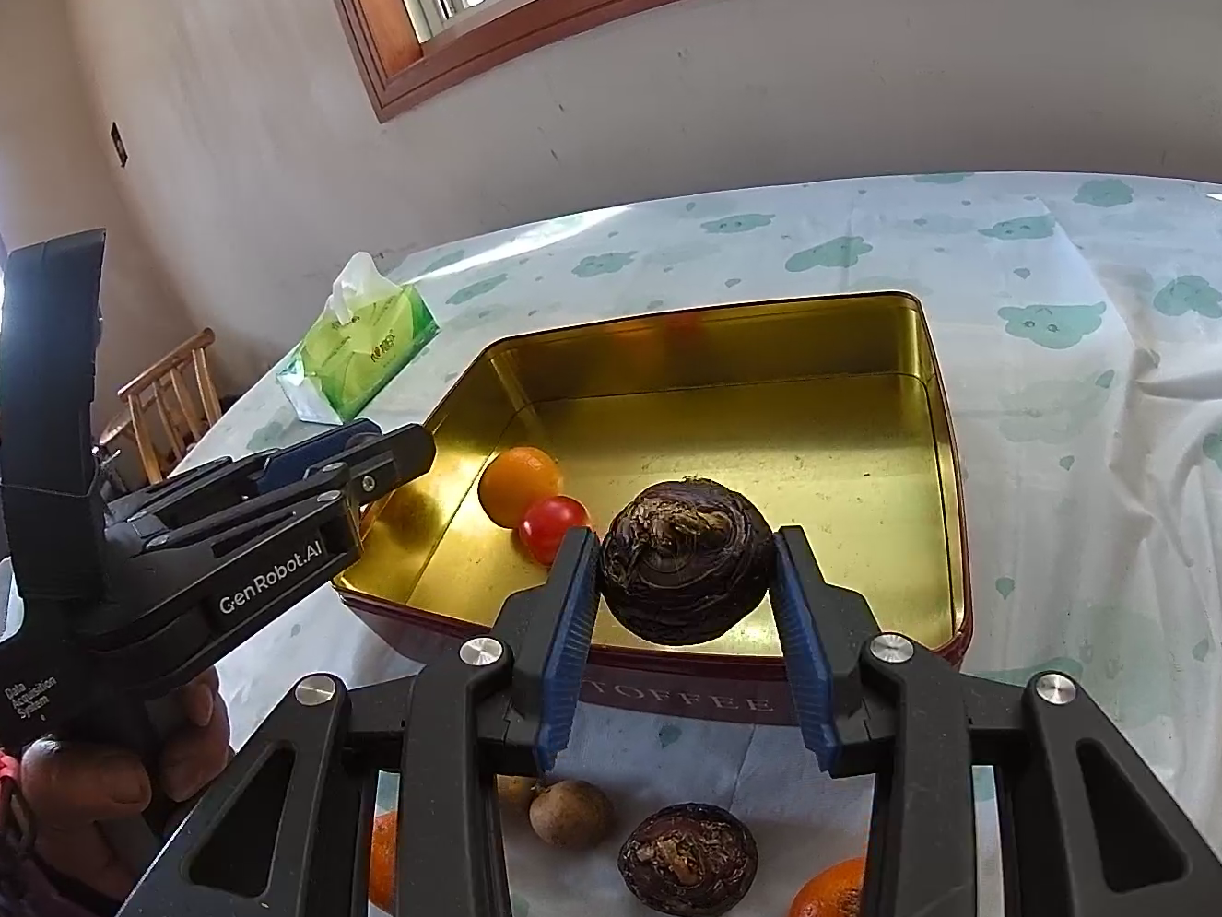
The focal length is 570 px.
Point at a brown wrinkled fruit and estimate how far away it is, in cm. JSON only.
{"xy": [570, 813], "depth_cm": 13.1}
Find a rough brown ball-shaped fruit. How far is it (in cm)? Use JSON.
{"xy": [687, 559], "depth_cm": 10.5}
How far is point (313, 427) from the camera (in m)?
0.420
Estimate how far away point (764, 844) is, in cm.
12.7
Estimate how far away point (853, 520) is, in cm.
21.5
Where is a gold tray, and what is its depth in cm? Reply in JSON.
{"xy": [811, 405], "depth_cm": 27.4}
